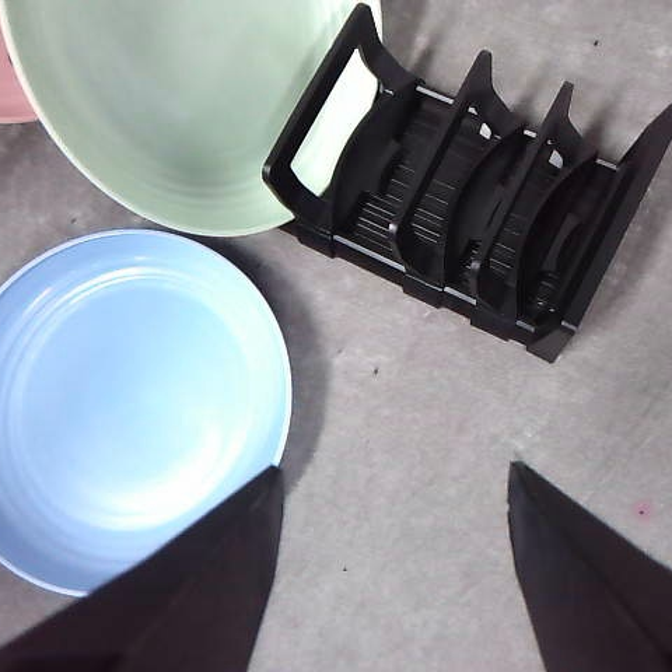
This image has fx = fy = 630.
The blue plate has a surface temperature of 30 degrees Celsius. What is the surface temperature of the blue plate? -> 30 degrees Celsius
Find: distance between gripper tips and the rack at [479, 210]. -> 25.2 cm
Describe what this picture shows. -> A gripper's two dark fingers are above a grey surface with a blue plate, a green plate, part of a pink item and a black slotted rack.
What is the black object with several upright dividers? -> It is a rack with slots, likely for holding dishes.
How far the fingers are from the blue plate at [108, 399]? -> 29.4 cm
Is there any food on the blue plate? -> No, the blue plate is empty.
